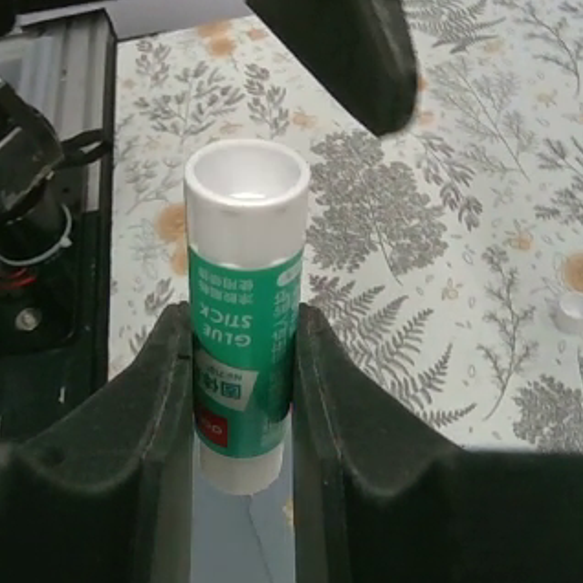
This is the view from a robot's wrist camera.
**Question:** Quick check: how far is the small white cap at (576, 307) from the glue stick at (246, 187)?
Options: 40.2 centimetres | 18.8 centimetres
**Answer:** 40.2 centimetres

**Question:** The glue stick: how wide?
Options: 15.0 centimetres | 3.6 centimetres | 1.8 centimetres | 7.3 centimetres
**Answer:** 1.8 centimetres

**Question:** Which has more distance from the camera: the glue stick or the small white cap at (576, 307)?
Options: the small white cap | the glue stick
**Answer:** the small white cap

